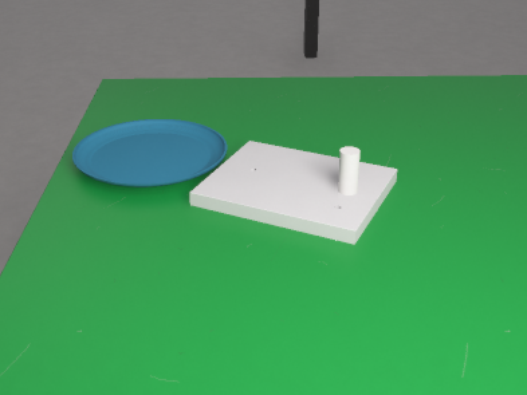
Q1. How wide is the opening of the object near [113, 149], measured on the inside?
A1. About 0.180 m

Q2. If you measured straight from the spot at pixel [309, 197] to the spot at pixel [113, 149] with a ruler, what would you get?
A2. About 0.275 m

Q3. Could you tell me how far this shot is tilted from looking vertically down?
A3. About 61 degrees

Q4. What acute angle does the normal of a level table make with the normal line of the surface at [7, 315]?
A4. About 0 degrees

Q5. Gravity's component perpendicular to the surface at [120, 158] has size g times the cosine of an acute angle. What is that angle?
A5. About 0 degrees

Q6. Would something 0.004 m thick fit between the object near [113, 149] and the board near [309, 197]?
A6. Yes

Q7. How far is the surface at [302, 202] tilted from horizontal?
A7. About 0 degrees

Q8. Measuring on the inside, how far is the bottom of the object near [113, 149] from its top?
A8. About 0.011 m

